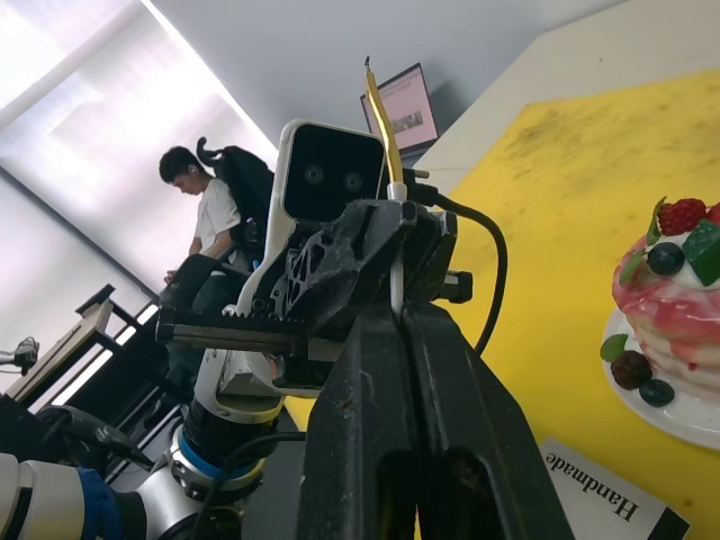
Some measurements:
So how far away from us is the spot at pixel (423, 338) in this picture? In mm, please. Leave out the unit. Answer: 76
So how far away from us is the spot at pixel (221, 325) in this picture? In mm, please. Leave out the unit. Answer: 137
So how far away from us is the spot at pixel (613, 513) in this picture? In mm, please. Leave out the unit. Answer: 198
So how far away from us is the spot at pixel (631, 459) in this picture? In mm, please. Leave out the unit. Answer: 218
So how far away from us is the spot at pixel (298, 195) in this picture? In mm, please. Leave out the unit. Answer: 192
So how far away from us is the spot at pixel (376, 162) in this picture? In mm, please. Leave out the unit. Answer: 198
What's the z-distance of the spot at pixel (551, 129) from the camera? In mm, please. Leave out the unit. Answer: 521
